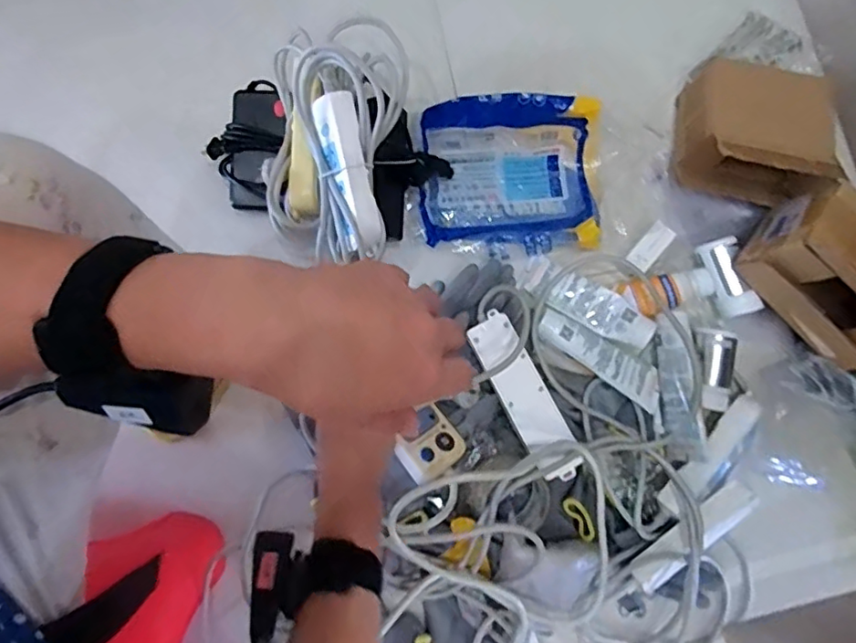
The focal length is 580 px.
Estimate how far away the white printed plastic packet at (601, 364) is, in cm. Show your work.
Opposite edges: (543, 314), (659, 395)
Physical size: about 17.2 cm
Apparent size = sqrt((659 - 543)^2 + (395 - 314)^2) = 141 px
Depth = focal length * physical size / apparent size = 580 * 17.2 / 141 = 70.8 cm
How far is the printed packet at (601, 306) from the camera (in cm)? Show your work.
Opposite edges: (554, 283), (652, 339)
Physical size: about 14.1 cm
Apparent size = sqrt((652 - 554)^2 + (339 - 283)^2) = 113 px
Depth = focal length * physical size / apparent size = 580 * 14.1 / 113 = 72.4 cm
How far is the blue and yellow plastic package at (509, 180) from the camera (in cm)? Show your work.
Opposite edges: (419, 196), (595, 197)
Physical size: about 22.8 cm
Apparent size = sqrt((595 - 419)^2 + (197 - 196)^2) = 176 px
Depth = focal length * physical size / apparent size = 580 * 22.8 / 176 = 75.1 cm
